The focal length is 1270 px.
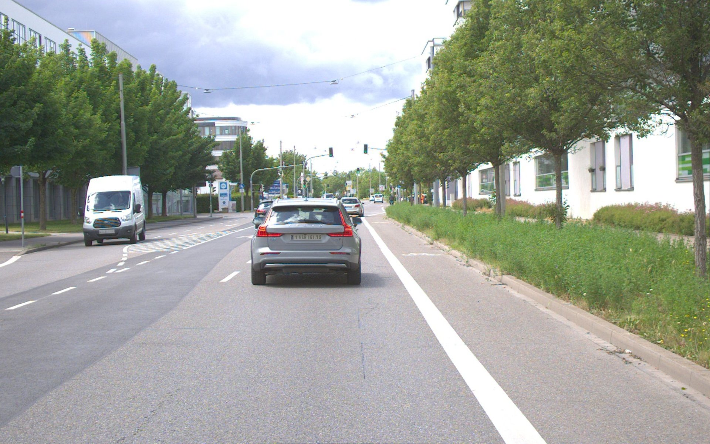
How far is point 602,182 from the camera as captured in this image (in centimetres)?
6006

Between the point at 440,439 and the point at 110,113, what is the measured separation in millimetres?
65058

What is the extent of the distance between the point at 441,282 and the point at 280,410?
1379 cm

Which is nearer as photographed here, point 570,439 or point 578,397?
point 570,439

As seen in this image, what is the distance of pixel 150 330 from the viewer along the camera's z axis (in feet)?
47.5

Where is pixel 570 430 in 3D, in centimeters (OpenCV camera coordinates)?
(142, 138, 826)

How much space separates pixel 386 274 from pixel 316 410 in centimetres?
1611

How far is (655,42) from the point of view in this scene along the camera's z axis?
15481 millimetres

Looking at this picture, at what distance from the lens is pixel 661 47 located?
1599cm

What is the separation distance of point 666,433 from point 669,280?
828 cm

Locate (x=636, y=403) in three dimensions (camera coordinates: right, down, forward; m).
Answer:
(2.09, 1.36, 9.33)

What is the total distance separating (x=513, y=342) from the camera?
13.3 metres

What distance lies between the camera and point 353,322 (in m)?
15.3

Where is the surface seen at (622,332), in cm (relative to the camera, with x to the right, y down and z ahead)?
(282, 119, 1322)

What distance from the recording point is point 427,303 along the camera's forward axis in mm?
18246

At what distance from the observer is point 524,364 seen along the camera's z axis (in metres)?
11.5

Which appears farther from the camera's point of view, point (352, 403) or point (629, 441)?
point (352, 403)

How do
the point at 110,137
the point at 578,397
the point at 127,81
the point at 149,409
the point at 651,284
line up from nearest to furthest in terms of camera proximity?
1. the point at 149,409
2. the point at 578,397
3. the point at 651,284
4. the point at 110,137
5. the point at 127,81

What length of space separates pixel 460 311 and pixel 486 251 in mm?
10236

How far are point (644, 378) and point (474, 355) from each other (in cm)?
196

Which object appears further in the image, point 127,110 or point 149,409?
point 127,110

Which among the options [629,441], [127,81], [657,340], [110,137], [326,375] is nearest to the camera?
[629,441]

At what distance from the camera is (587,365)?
11.5 metres
